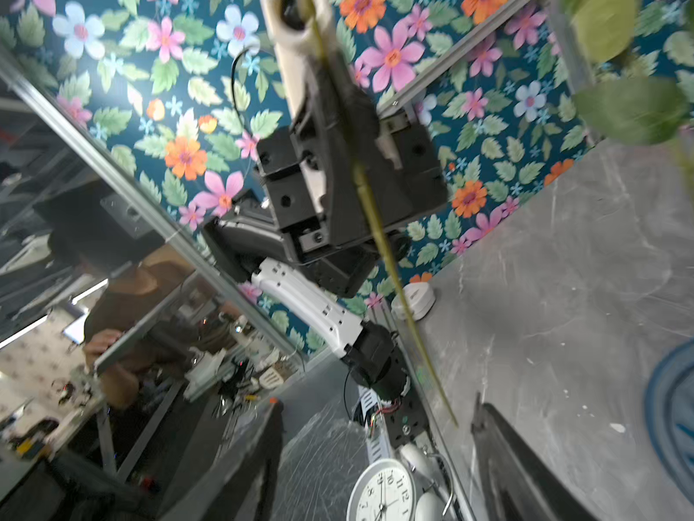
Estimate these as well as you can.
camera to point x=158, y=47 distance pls Estimated at 63.6 centimeters.
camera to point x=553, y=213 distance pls Estimated at 61.3 centimeters.
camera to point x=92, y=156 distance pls Estimated at 69.3 centimeters.
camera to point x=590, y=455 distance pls Estimated at 30.3 centimeters.
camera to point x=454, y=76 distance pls Estimated at 67.7 centimeters.
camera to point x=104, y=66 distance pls Estimated at 64.7 centimeters.
